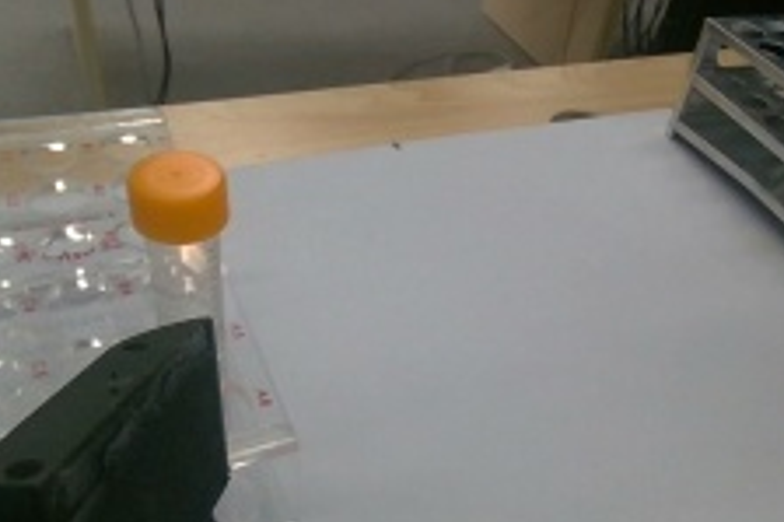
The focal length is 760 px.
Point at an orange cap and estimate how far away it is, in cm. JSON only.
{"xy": [180, 180], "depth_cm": 16.2}
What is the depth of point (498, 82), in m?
0.53
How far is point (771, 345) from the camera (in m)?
0.34
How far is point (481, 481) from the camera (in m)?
0.27
